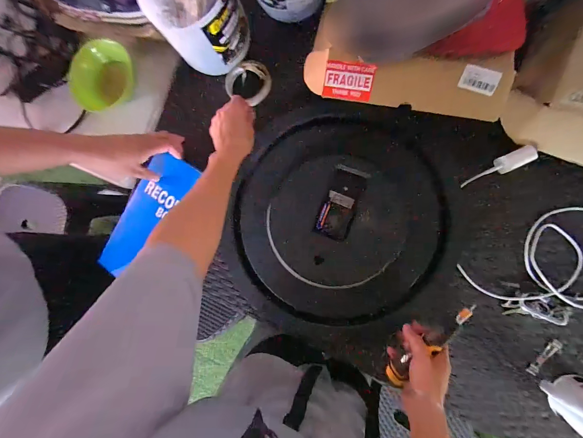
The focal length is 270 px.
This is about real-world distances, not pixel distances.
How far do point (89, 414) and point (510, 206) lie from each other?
623 mm

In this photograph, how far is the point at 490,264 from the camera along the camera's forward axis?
19.61 inches

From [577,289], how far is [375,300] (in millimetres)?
332

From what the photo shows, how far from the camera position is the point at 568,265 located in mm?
459

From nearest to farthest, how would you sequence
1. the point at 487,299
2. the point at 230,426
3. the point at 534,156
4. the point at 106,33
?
the point at 230,426, the point at 534,156, the point at 487,299, the point at 106,33

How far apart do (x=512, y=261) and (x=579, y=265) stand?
0.10m

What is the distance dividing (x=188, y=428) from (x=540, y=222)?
1.959 ft

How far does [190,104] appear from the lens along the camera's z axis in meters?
0.59

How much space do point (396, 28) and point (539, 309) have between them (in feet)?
1.76

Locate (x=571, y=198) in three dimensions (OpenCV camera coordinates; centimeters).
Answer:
(48.4, -3.6, 47.1)

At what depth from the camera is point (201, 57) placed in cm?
49.4

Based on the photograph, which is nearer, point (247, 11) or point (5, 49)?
point (247, 11)

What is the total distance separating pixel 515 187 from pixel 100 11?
0.85 meters

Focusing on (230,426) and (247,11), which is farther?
(247,11)

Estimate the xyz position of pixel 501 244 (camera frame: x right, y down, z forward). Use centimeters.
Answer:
(38.1, 4.6, 49.4)

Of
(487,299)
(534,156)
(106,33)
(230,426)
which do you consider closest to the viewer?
(230,426)

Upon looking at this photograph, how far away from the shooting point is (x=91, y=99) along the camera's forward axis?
571 millimetres

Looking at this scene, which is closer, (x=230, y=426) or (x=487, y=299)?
(x=230, y=426)

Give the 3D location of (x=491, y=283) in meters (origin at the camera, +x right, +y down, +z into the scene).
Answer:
(0.366, 0.118, 0.497)

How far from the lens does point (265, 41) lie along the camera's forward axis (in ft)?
1.75

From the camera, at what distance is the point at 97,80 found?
56.0cm

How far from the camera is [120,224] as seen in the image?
56.7 cm

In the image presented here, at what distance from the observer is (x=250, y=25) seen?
1.720 ft
